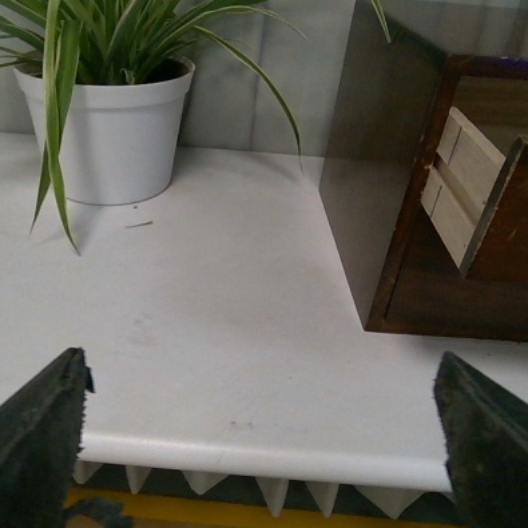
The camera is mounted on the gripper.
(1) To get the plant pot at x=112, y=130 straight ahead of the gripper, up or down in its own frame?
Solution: down
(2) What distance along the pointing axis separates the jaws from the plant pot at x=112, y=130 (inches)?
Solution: 16.7 inches
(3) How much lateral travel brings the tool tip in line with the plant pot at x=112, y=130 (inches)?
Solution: 3.8 inches to the left
